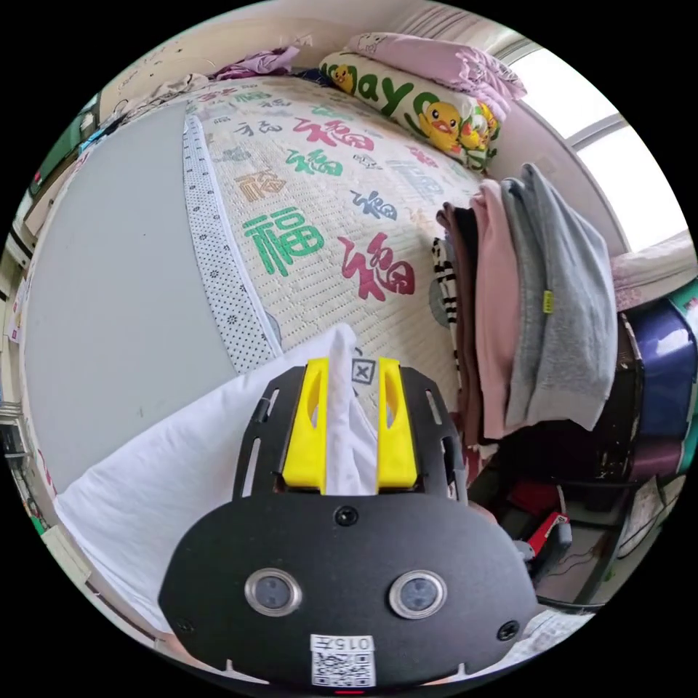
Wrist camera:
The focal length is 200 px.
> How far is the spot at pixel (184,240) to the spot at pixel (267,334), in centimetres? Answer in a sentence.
In the real scene, the spot at pixel (184,240) and the spot at pixel (267,334) are separated by 18.2 cm, point to point.
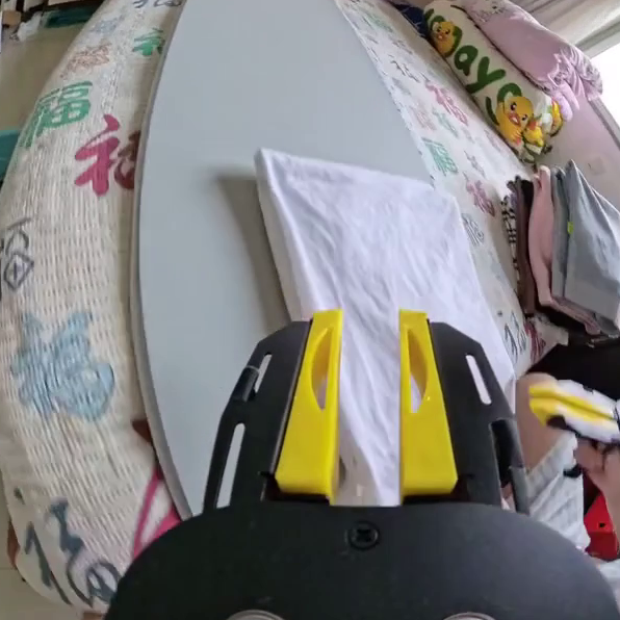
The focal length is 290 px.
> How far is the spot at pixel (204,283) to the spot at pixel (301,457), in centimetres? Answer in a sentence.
In the real scene, the spot at pixel (204,283) and the spot at pixel (301,457) are separated by 20.0 cm, point to point.
